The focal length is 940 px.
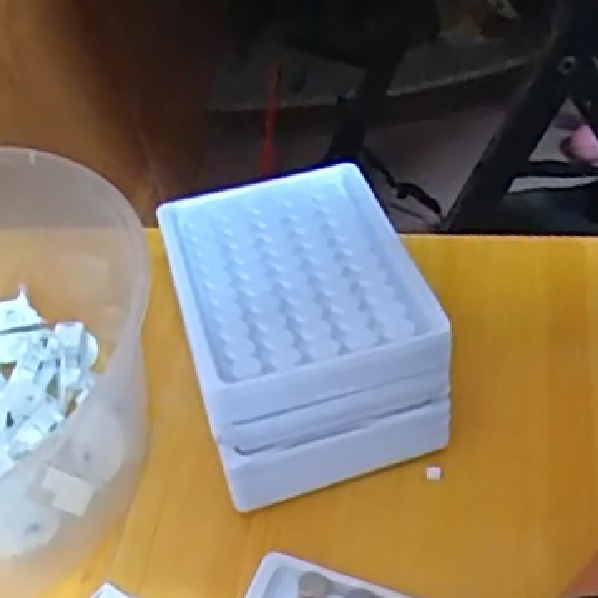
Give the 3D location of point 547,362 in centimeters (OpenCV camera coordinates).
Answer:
(11.7, 3.0, 44.4)

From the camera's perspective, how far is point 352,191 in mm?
439

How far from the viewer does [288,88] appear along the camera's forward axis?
134.2 cm

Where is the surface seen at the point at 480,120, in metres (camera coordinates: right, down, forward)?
(0.267, -0.262, 1.394)

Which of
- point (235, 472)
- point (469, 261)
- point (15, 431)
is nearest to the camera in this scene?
point (235, 472)

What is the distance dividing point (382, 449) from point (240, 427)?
0.219 feet

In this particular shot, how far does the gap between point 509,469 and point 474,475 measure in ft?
0.05

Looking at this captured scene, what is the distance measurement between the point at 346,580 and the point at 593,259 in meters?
0.22

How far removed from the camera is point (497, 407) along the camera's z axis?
0.43 metres

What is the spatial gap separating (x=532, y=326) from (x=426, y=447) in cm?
9.6

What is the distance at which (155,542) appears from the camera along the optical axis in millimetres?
402

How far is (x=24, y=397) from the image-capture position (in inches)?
17.49

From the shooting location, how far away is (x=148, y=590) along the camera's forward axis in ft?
1.28

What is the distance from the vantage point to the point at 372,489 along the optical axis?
405 millimetres

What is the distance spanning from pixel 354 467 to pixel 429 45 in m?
1.07

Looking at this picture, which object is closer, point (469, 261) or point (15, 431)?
point (15, 431)

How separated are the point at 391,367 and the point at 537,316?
0.13m

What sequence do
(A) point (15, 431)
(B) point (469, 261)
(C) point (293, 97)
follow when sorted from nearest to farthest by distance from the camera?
1. (A) point (15, 431)
2. (B) point (469, 261)
3. (C) point (293, 97)

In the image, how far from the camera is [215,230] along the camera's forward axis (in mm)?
430

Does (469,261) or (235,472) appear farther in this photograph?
(469,261)

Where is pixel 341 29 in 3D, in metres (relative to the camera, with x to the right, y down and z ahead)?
(0.061, -0.388, 1.367)

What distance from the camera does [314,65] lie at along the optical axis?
140.8 centimetres

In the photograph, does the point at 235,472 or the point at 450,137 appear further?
the point at 450,137
